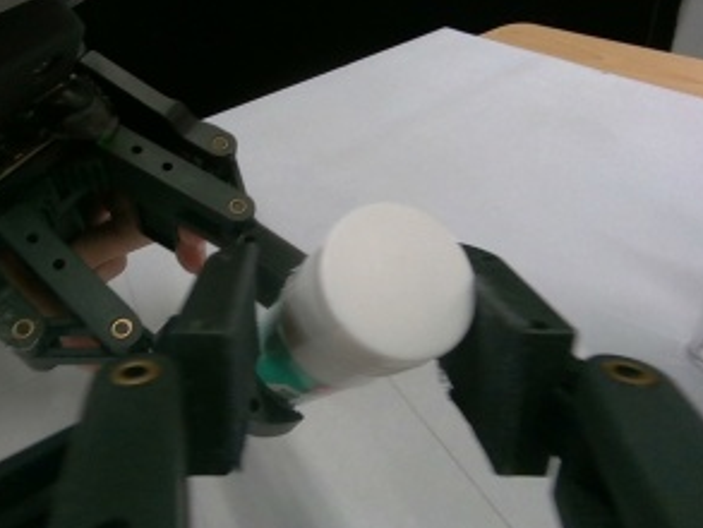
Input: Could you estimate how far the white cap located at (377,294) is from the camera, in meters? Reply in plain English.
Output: The depth of the white cap located at (377,294) is 0.078 meters.
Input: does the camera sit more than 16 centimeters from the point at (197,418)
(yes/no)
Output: no
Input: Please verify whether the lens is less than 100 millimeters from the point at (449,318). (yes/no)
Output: yes
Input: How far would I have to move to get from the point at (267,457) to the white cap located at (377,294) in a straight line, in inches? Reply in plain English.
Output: In the real scene, the point at (267,457) and the white cap located at (377,294) are separated by 6.1 inches, point to point.
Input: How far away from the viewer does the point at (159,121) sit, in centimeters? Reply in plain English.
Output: The distance from the camera to the point at (159,121) is 14.9 centimeters.
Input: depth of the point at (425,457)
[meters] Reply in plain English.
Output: Relative to the camera, the point at (425,457) sits at a depth of 0.202 meters.
